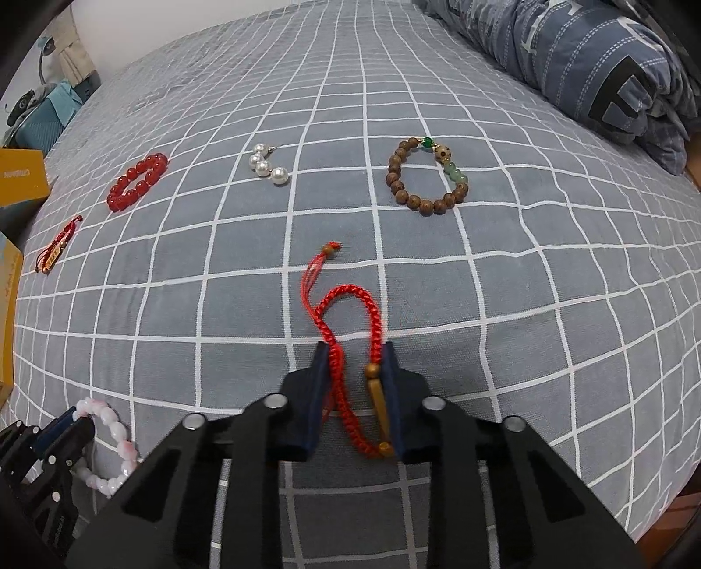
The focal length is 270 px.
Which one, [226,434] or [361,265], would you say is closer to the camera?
[226,434]

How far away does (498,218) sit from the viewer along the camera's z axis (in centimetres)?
14.9

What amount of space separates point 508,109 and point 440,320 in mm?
273

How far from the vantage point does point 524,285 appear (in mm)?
129

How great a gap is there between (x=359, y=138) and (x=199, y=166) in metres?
0.14

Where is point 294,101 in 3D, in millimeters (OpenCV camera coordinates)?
(-69, -199, 237)

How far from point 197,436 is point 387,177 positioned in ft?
0.54

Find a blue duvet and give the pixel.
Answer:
(591, 61)

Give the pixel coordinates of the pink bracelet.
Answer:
(116, 431)

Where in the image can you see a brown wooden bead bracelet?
[423,180]

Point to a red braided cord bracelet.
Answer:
(350, 307)

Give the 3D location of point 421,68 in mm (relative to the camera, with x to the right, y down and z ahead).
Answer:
(96, -327, 301)

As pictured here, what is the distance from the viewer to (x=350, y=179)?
0.543 feet

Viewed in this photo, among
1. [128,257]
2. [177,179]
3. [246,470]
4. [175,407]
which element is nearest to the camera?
[246,470]

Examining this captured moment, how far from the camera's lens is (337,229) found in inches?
5.84

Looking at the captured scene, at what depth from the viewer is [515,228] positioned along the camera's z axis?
145mm

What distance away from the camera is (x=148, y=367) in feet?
0.37

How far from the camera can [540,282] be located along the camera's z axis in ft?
0.42

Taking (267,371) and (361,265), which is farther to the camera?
(361,265)

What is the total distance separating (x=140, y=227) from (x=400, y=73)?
1.170ft

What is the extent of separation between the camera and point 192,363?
0.12m
